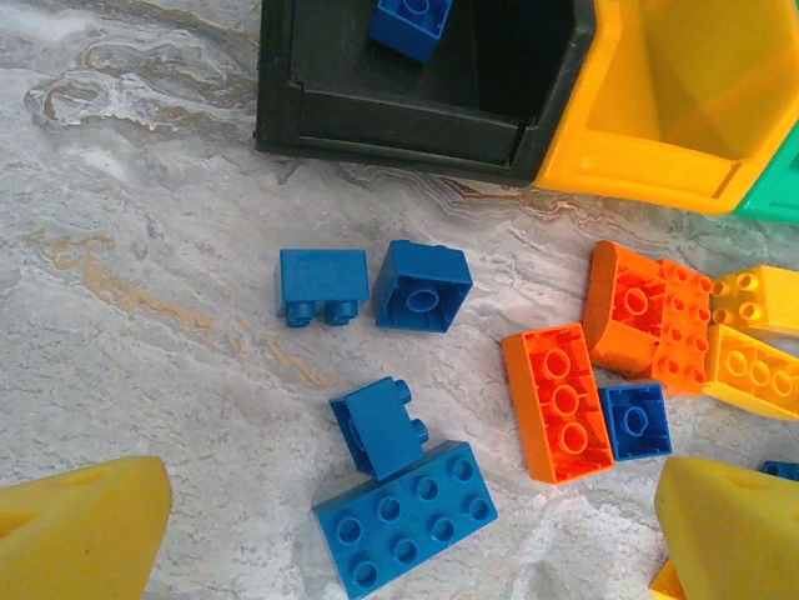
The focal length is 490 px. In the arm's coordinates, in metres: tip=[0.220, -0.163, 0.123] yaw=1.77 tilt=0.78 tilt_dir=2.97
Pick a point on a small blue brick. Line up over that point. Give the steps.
Small blue brick: at (377, 425)
Spot straight below the gripper: (318, 459)
Error right in the picture ≈ 0.015 m
Error up in the picture ≈ 0.013 m
Picture right, in the arm's axes = (cos(yaw), sin(yaw)) = (cos(1.77), sin(1.77)) = (-0.198, 0.980)
Picture up, in the arm's axes = (-sin(yaw), cos(yaw)) = (-0.980, -0.198)
Move = error right × picture right + error up × picture up = 0.015 × (-0.198, 0.980) + 0.013 × (-0.980, -0.198) = (-0.016, 0.012) m
Target = tip + move = (0.220, -0.163) + (-0.016, 0.012) = (0.204, -0.151) m
Length of the move = √((-0.016)² + 0.012²) = 0.02000 m
Lined up to begin with (within 0.02 m)? 0.02000 ≥ 0.02, so no
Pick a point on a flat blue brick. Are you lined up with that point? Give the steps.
Flat blue brick: at (402, 519)
Spot straight below the gripper: (318, 459)
Error right in the picture ≈ 0.029 m
Error up in the picture ≈ -0.020 m
Picture right, in the arm's axes = (cos(yaw), sin(yaw)) = (cos(1.77), sin(1.77)) = (-0.198, 0.980)
Picture up, in the arm's axes = (-sin(yaw), cos(yaw)) = (-0.980, -0.198)
Move = error right × picture right + error up × picture up = 0.029 × (-0.198, 0.980) + (-0.020) × (-0.980, -0.198) = (0.014, 0.032) m
Target = tip + move = (0.220, -0.163) + (0.014, 0.032) = (0.234, -0.131) m
Length of the move = √(0.014² + 0.032²) = 0.035 m
Lined up (within 0.02 m)? 0.035 ≥ 0.02, so no
